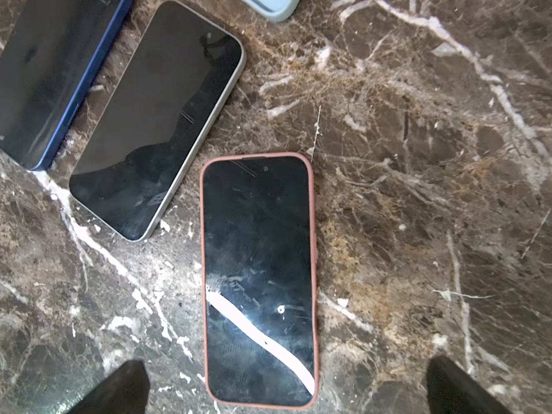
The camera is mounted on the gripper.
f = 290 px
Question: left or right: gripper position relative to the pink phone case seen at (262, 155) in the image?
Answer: Right

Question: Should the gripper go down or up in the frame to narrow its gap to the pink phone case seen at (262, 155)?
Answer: Up

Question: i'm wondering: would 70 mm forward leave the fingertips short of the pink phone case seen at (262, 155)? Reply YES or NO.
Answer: YES

